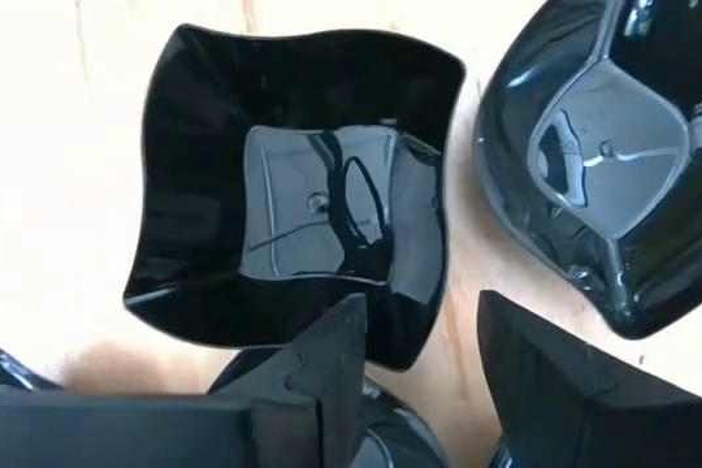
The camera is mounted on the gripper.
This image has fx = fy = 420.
Left of the end effector or right of it, where's the glossy dish at (614, 190)?
Answer:
right
Which direction, up or down in its own view, must the hand go to point right at the glossy dish at (614, 190)?
Answer:
up
